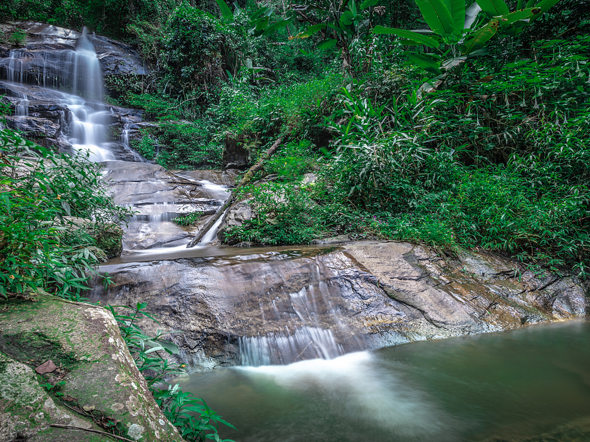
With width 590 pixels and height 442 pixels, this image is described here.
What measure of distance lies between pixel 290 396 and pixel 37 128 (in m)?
12.9

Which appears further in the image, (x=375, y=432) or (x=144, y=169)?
(x=144, y=169)

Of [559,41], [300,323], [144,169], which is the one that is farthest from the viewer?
[144,169]

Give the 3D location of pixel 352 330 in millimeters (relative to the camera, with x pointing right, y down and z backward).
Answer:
(657, 1247, -3563)

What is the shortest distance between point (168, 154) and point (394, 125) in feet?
30.1

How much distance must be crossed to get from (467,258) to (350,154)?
2.78 metres

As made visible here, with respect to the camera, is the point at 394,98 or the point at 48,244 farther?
the point at 394,98

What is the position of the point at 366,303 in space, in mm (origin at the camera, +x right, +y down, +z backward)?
(883, 1007, -3825)

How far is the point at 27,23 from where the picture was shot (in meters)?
16.7

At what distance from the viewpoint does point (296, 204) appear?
5.77m

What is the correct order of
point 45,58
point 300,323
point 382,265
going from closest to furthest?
point 300,323 → point 382,265 → point 45,58

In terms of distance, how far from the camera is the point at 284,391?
270 centimetres

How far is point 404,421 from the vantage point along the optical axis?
7.59 feet

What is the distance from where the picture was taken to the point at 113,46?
54.7ft

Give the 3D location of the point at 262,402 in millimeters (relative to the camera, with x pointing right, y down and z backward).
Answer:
(-255, 1449, -2523)

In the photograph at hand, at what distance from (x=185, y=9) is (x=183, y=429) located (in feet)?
49.3

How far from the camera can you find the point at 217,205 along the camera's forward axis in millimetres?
8322

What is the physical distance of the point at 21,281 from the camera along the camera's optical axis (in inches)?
73.4

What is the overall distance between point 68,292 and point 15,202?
2.41 feet

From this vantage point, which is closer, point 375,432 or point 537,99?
point 375,432

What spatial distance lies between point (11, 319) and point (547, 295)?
559 centimetres

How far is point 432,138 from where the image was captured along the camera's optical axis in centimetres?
604

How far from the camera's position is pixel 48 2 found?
18175 millimetres
